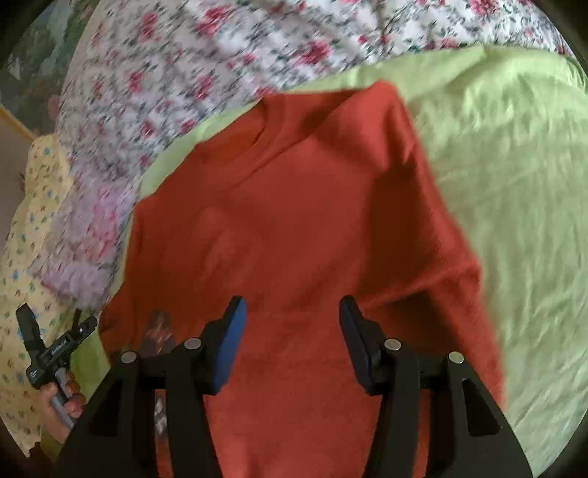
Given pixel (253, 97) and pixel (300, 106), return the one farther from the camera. Given pixel (253, 97) and pixel (300, 106), the farther one from the lens is pixel (253, 97).
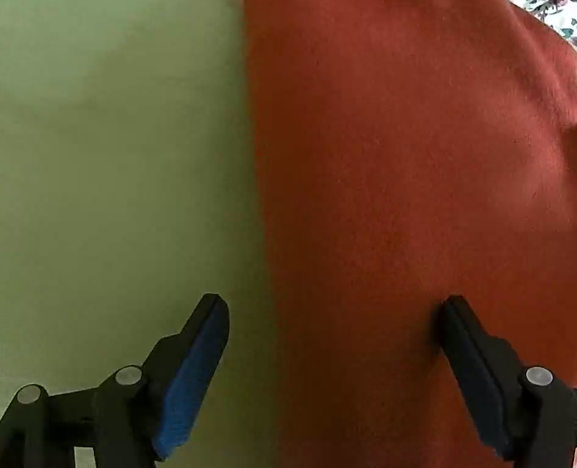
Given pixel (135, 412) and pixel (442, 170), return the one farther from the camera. Given pixel (135, 412) and pixel (442, 170), the farther one from the lens is pixel (442, 170).
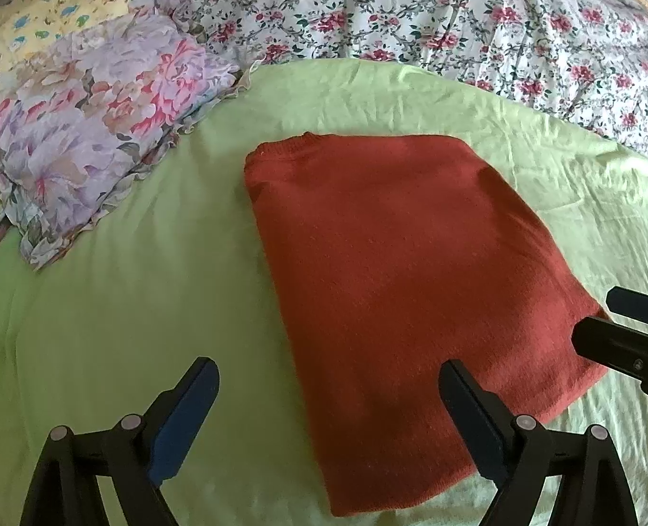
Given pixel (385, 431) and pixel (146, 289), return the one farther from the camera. Given pixel (385, 431) and pixel (146, 289), the farther one from the lens is pixel (146, 289).
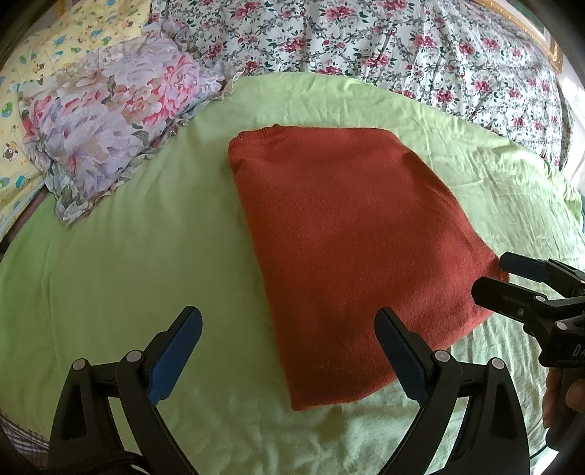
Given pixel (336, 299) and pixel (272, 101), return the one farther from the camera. Given pixel (336, 299) and pixel (272, 101), the farther one from the lens is pixel (272, 101).
